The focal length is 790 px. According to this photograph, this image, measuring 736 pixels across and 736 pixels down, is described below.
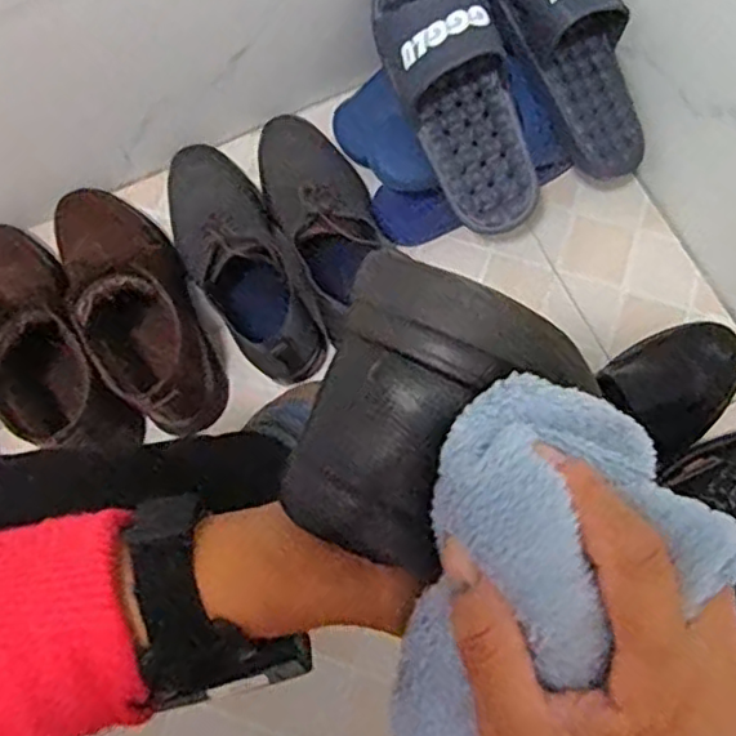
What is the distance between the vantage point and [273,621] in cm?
27.9

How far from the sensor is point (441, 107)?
0.731 metres

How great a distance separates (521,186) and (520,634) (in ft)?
1.862

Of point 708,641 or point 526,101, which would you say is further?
point 526,101

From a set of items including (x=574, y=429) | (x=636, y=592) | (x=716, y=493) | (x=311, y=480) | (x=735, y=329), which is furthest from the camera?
(x=735, y=329)

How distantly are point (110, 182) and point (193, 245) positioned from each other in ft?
0.402

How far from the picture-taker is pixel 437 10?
0.673 metres

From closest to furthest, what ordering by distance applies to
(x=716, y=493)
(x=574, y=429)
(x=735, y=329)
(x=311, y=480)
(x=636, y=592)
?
1. (x=636, y=592)
2. (x=574, y=429)
3. (x=311, y=480)
4. (x=716, y=493)
5. (x=735, y=329)

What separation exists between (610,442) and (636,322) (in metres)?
0.594

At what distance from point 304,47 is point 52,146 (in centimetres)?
27.2

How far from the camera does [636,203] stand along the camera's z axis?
2.743 feet

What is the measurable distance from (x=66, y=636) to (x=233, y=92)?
2.136ft

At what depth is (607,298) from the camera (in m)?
0.815

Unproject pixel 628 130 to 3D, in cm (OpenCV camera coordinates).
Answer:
(26.2, -23.8, 76.5)

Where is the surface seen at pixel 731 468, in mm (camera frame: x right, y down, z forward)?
(314, 85, 680)

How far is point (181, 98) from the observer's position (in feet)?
2.582

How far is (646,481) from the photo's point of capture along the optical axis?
236mm

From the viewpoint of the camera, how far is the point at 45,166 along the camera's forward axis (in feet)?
2.643

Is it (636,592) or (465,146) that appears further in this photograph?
(465,146)

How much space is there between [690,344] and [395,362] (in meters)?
0.555

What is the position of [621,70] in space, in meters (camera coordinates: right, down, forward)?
(0.266, -0.312, 0.792)

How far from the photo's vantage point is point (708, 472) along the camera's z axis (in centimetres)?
69.0

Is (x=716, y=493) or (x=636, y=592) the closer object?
(x=636, y=592)
